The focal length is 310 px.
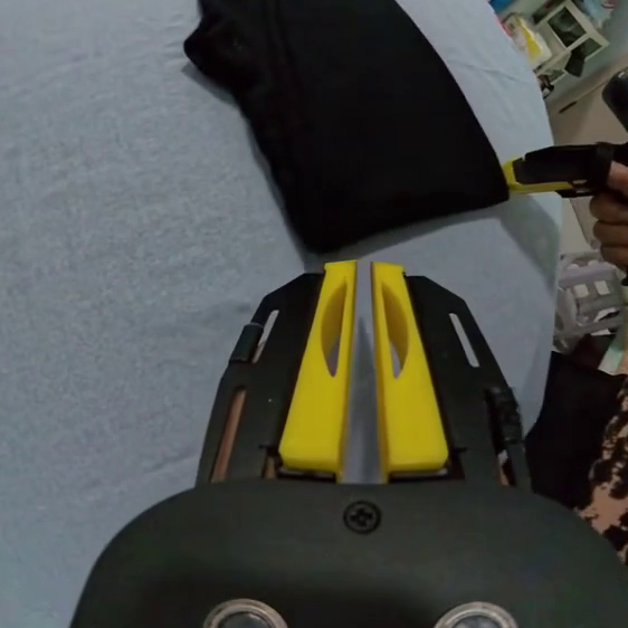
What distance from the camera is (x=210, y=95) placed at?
0.190 meters

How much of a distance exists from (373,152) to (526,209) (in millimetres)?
197

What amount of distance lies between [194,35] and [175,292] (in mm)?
189

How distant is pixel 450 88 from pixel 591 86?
206.1 centimetres

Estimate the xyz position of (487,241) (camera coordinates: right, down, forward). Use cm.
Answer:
(15.4, -6.2, 24.7)

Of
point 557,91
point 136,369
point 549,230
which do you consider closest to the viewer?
point 136,369

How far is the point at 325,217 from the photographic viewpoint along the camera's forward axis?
18.9cm

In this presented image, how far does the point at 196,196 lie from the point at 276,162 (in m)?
0.056

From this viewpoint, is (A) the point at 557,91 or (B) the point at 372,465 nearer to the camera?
(B) the point at 372,465

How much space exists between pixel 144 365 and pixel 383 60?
0.300 m

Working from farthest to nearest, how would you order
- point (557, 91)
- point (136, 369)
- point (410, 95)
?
point (557, 91), point (410, 95), point (136, 369)

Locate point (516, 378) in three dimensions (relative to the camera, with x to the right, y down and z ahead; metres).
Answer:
(0.181, 0.064, 0.247)

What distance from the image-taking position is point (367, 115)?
0.204 m

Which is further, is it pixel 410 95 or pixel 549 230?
pixel 549 230

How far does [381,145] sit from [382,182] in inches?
1.25

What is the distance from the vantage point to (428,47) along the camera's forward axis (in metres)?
0.235

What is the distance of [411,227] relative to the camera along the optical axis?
223 mm

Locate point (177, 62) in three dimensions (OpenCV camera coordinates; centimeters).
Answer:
(-11.5, -18.6, 18.4)

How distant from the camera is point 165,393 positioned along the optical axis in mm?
171

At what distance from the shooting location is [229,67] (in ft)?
0.584

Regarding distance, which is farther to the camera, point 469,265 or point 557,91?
point 557,91

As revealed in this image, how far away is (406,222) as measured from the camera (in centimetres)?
21.4

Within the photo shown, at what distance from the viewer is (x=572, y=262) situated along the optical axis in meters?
1.383
